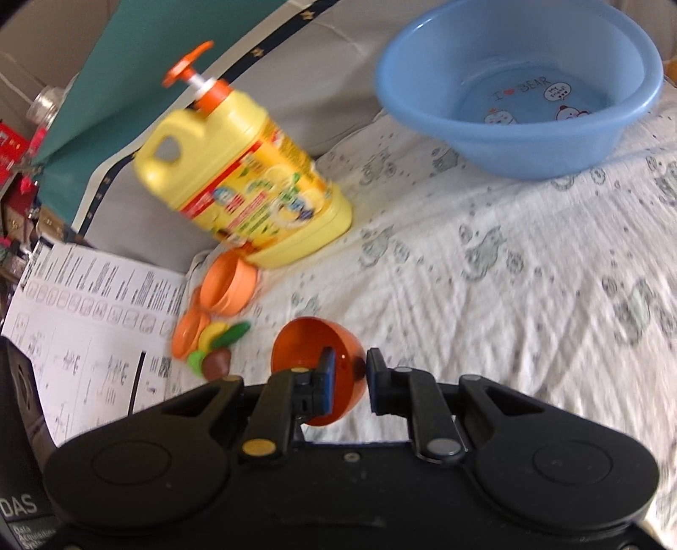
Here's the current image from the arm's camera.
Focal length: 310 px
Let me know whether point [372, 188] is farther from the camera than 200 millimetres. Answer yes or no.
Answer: Yes.
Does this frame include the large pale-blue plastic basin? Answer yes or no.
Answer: Yes.
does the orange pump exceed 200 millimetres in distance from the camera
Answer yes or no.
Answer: Yes.
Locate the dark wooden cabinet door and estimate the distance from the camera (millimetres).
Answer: The camera can't see the dark wooden cabinet door from here.
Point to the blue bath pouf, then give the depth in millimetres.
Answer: The camera can't see the blue bath pouf from here.
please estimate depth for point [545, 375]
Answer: That's 173 millimetres.
